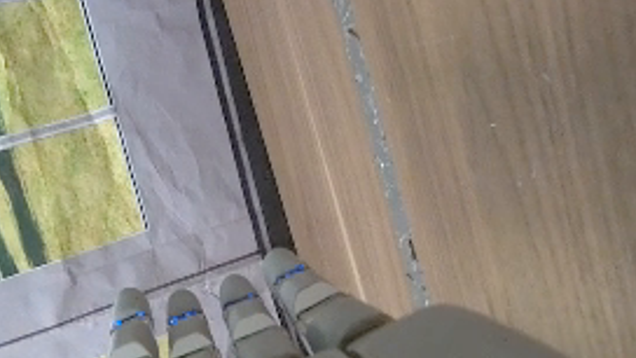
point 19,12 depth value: 18.6 inches
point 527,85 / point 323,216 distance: 10.0 inches
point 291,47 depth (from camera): 15.8 inches
